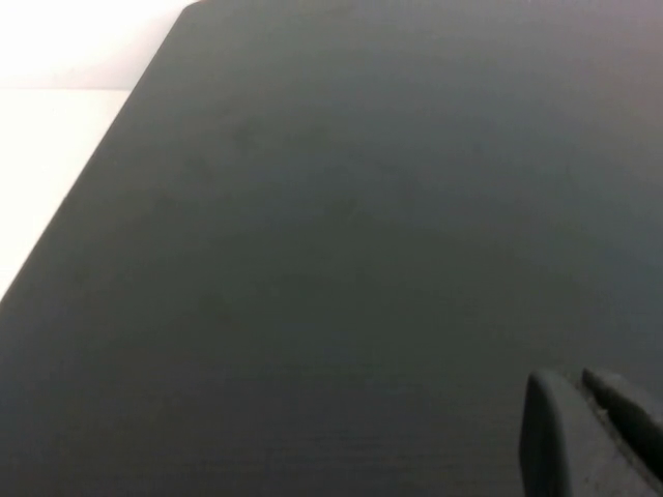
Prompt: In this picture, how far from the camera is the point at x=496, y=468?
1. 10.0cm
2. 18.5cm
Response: 2. 18.5cm

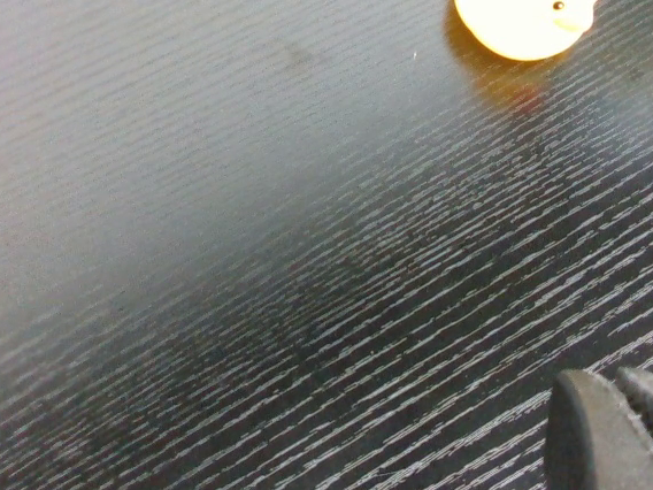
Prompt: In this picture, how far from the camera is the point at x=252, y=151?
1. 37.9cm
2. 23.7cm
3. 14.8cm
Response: 2. 23.7cm

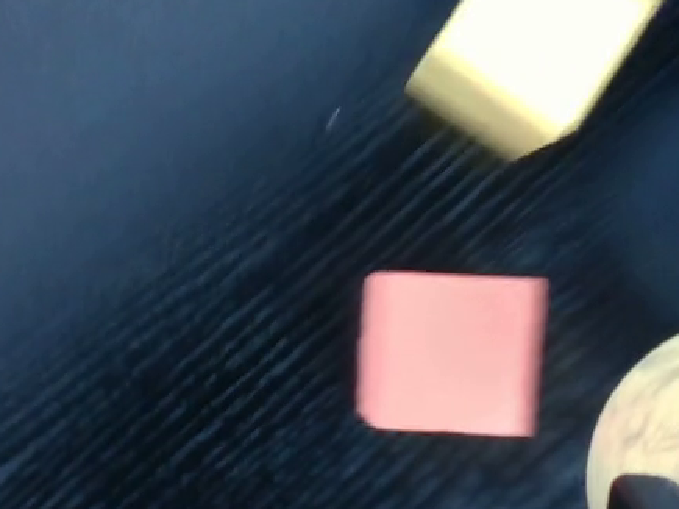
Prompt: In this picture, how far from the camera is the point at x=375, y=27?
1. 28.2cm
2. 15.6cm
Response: 1. 28.2cm

